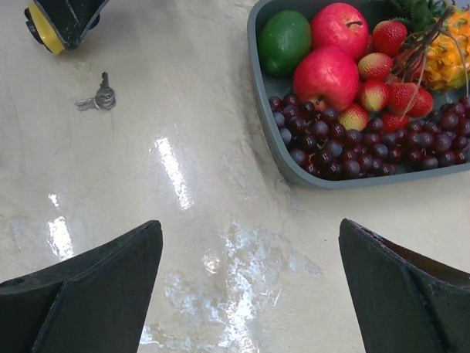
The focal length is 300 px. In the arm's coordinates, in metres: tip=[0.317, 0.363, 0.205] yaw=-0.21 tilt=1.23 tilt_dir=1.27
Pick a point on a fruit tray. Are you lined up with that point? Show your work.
Fruit tray: at (297, 178)
Spot straight below the gripper: (208, 264)
Gap right in the picture: about 0.083 m
Gap up in the picture: about 0.085 m
Picture right, in the arm's axes = (cos(yaw), sin(yaw)) = (cos(-0.21), sin(-0.21)) = (0.978, -0.208)
Picture up, in the arm's axes = (-sin(yaw), cos(yaw)) = (0.208, 0.978)
Move = gap right * picture right + gap up * picture up = 0.083 * (0.978, -0.208) + 0.085 * (0.208, 0.978) = (0.099, 0.066) m
Goal = tip + move = (0.317, 0.363) + (0.099, 0.066) = (0.416, 0.429) m
Length of the move = sqrt(0.099^2 + 0.066^2) = 0.119 m
Lined up (within 0.02 m)? 0.119 >= 0.02, so no
